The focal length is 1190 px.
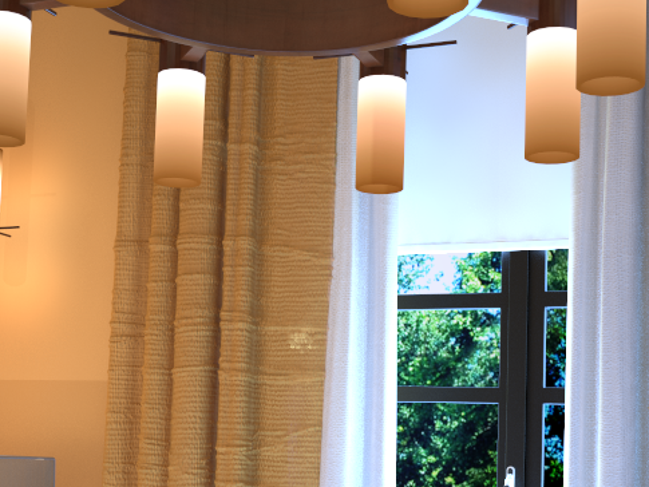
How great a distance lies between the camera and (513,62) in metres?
3.85

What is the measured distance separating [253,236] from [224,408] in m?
0.54

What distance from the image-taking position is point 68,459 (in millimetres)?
3954

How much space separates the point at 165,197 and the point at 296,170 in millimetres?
430

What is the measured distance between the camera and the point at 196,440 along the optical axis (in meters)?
3.55

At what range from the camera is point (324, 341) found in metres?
3.52

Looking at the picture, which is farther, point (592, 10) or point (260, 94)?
point (260, 94)

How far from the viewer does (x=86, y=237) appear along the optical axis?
4079 mm

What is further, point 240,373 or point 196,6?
point 240,373

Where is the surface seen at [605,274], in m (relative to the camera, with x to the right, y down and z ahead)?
(0.76, 0.09, 3.24)

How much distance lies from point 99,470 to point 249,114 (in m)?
1.28

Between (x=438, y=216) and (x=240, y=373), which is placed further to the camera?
(x=438, y=216)

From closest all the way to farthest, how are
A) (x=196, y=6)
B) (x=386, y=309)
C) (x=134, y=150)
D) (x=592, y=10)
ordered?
(x=592, y=10), (x=196, y=6), (x=386, y=309), (x=134, y=150)

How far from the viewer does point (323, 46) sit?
204cm

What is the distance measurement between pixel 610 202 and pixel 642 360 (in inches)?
17.3

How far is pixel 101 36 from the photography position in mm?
4197

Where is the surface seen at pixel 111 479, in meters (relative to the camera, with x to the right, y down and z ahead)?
(-0.67, 0.74, 3.65)

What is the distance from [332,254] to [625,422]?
3.23 ft

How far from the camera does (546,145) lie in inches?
74.0

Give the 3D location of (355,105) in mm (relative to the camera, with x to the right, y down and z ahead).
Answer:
(92, -413, 3627)

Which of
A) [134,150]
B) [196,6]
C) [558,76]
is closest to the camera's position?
[558,76]

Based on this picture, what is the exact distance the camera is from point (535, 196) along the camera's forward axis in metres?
3.74

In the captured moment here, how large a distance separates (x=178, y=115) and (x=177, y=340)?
1.58 metres
